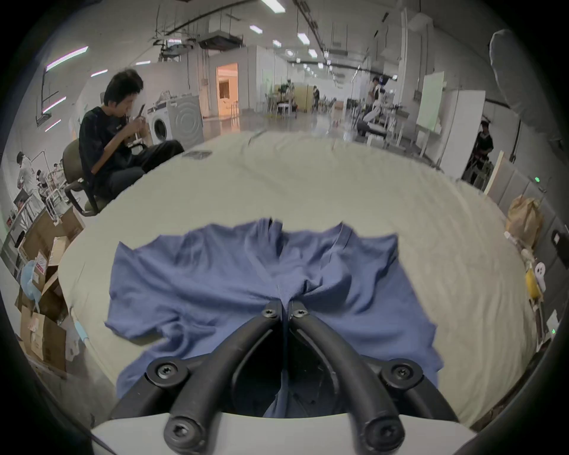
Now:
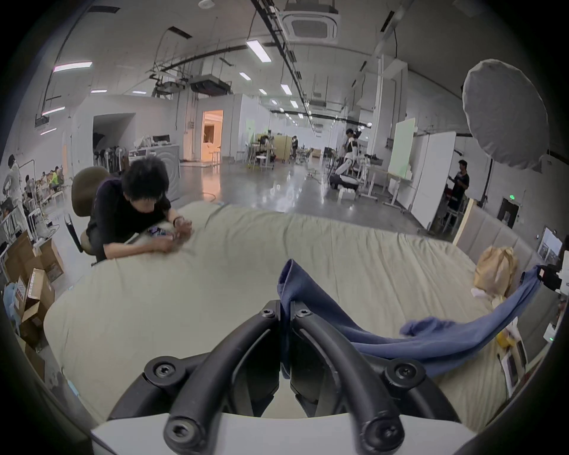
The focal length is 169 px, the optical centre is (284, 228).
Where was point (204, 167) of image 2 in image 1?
[222, 121]
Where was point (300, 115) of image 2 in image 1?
[319, 65]
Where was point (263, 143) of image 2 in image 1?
[283, 92]
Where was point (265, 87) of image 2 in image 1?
[280, 38]
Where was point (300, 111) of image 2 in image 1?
[319, 61]
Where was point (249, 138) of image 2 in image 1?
[267, 89]
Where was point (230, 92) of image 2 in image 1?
[243, 45]
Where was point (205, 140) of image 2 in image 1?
[221, 96]
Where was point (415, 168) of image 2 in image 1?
[444, 122]
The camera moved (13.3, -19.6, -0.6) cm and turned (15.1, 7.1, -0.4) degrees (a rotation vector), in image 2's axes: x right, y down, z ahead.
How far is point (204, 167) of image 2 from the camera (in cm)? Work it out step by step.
Match in image 1: (222, 121)
Lens distortion: too large to triangulate
Depth ≈ 505.2 cm
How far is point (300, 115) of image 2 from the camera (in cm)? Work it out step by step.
Match in image 1: (319, 65)
Lens distortion: too large to triangulate
Depth ≈ 598.2 cm
